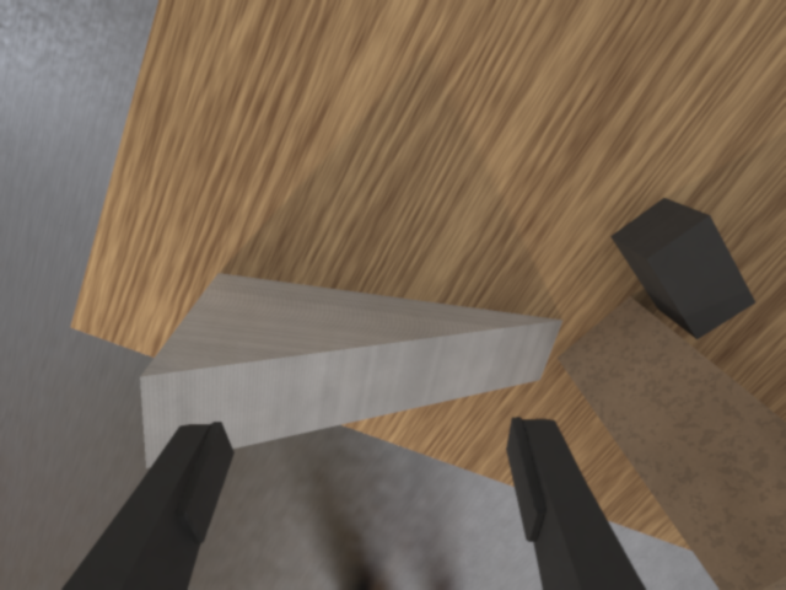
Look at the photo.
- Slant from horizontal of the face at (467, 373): 25°
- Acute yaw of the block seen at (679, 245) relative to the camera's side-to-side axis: 50°
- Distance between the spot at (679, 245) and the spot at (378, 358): 14.9 centimetres
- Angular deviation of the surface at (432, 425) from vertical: 90°
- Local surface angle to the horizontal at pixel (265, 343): 90°
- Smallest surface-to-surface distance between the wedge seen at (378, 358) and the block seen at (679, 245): 4.6 centimetres
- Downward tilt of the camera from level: 64°
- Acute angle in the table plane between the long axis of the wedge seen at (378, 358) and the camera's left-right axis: 10°
